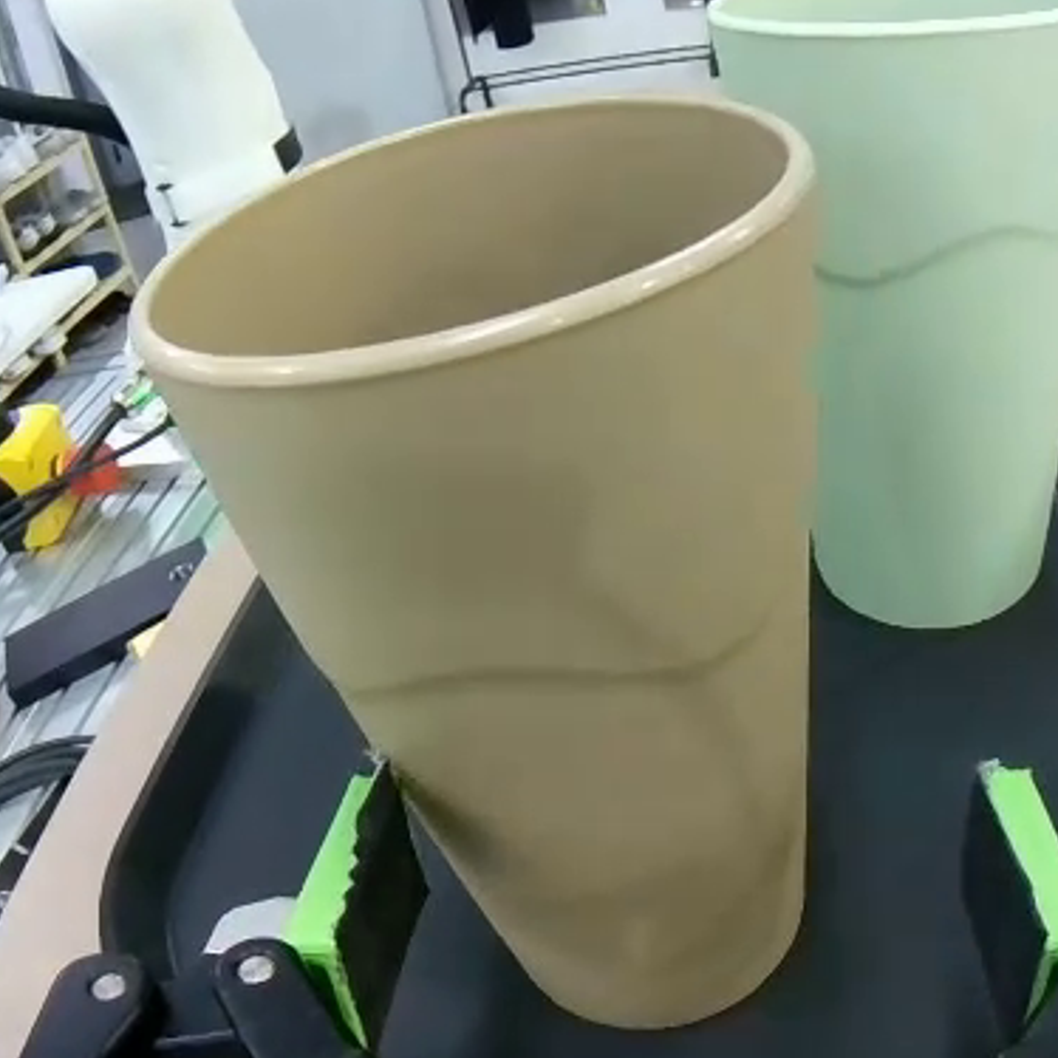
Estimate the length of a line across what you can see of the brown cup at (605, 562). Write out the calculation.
True span ≈ 6.7 cm
Edges: (258, 562), (804, 562)
Span in the image = 804 - 258 = 546 px
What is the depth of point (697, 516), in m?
0.11
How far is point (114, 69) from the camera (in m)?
0.52
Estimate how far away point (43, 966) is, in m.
0.21
